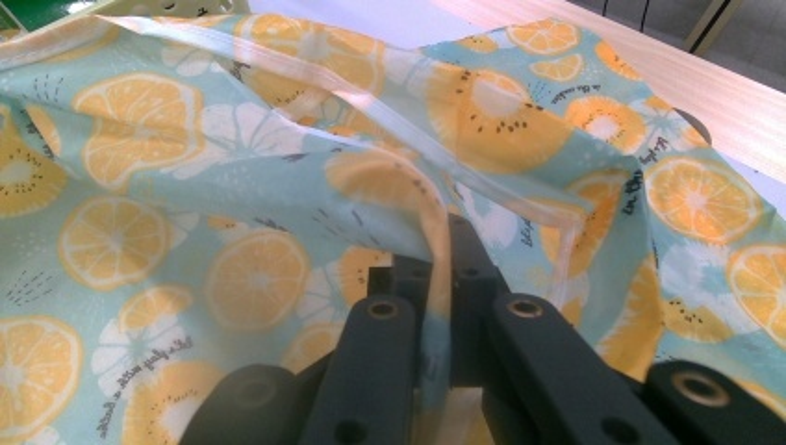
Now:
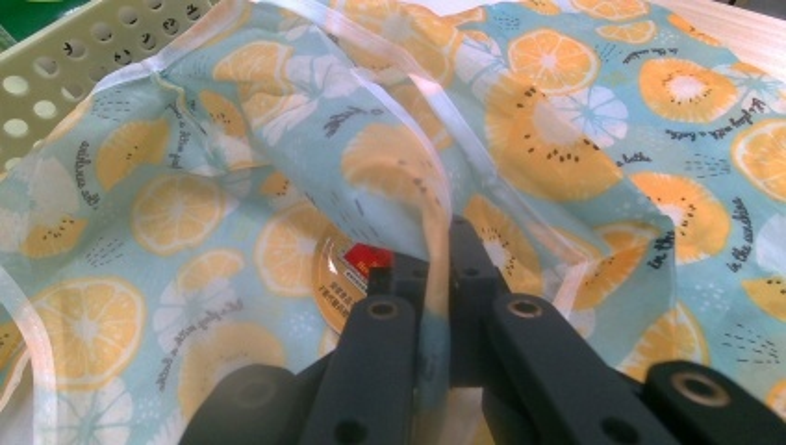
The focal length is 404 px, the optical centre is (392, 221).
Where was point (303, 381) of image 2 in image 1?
on the gripper
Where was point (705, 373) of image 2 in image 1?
on the gripper
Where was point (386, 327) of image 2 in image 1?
on the gripper
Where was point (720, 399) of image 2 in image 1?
on the gripper
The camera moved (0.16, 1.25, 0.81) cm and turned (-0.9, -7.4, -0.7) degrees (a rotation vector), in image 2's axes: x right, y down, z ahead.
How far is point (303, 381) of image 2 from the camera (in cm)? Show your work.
In image 1: it moves with the camera, so can't triangulate
Estimated depth: about 6.0 cm
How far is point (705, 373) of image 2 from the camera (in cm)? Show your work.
In image 1: it moves with the camera, so can't triangulate
Estimated depth: about 5.7 cm
